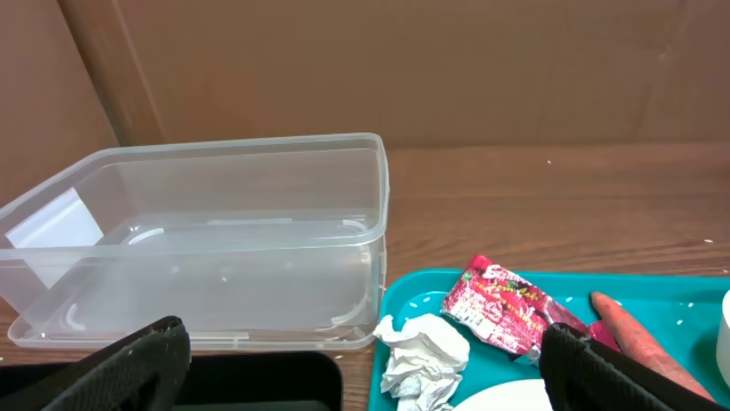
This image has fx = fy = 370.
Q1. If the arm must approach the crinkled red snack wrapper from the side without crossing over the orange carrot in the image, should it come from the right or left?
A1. left

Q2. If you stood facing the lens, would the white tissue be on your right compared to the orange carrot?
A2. yes

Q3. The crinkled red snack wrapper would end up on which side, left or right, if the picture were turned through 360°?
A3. right

